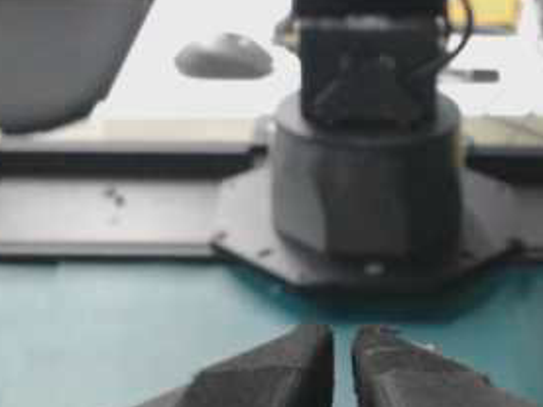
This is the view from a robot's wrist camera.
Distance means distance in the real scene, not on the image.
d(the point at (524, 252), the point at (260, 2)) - 22.4 in
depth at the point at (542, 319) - 26.6 in
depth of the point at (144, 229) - 31.5 in
